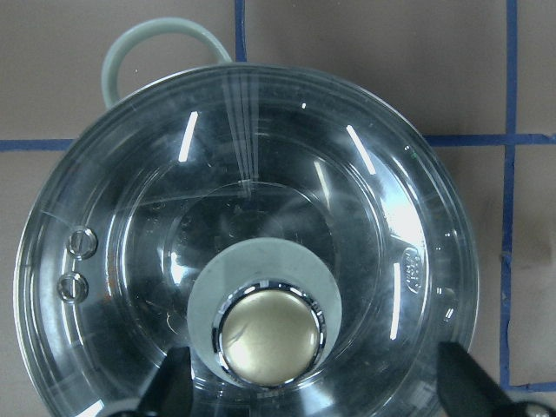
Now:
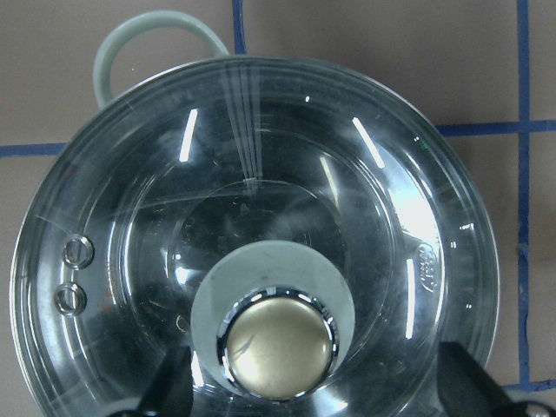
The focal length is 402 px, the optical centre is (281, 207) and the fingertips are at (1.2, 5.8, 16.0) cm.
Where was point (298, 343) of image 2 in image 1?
[288, 333]
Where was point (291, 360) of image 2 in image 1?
[281, 349]
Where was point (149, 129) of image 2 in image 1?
[153, 130]
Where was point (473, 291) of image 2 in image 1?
[455, 294]
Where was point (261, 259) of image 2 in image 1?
[256, 254]
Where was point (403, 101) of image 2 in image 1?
[393, 111]
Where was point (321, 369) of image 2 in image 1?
[308, 358]
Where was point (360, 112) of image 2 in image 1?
[354, 120]
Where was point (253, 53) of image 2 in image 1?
[253, 61]
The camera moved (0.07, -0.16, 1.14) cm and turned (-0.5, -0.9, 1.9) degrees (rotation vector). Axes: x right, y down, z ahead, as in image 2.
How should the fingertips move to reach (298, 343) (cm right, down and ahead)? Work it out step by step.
In image 1: (288, 333)
Lens distortion: small
Corrected for the turn = (288, 333) rotated by (0.5, 0.9, -1.9) degrees = (298, 329)
Shift in y = 329 - 343 = -14 px
Pixels from centre = 329 - 207 = 122 px
Depth = (focal length * move down - pixels from centre * move ahead) / shift = (402 * (-0.16) - 122 * 1.14) / (-14) = (-64.32 - 139.08) / (-14) = -203.4 / (-14) = 14.5 cm
Right of the camera = (x - centre x) * depth / focal length = (298 - 281) * 14.5 / 402 = 0.6 cm
Down from the camera = (y - centre y) * depth / focal length = (343 - 207) * 14.5 / 402 = 4.9 cm
Offset = (right, down, depth) - fingertips = (0.6, 4.9, 14.5) - (1.2, 5.8, 16.0) = (-0.6, -0.9, -1.5) cm
Between the fingers? maybe
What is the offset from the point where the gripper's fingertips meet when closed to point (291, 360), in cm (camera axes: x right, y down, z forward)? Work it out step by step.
In image 1: (281, 349)
Lens distortion: small
Corrected for the turn = (281, 349) rotated by (0.5, 0.9, -1.9) degrees = (292, 345)
Shift in y = 345 - 360 = -15 px
Pixels from centre = 345 - 207 = 138 px
Depth = (focal length * move down - pixels from centre * move ahead) / shift = (402 * (-0.16) - 138 * 1.14) / (-15) = (-64.32 - 157.32) / (-15) = -221.64 / (-15) = 14.8 cm
Right of the camera = (x - centre x) * depth / focal length = (291 - 281) * 14.8 / 402 = 0.4 cm
Down from the camera = (y - centre y) * depth / focal length = (360 - 207) * 14.8 / 402 = 5.6 cm
Offset = (right, down, depth) - fingertips = (0.4, 5.6, 14.8) - (1.2, 5.8, 16.0) = (-0.8, -0.2, -1.2) cm
Between the fingers? yes
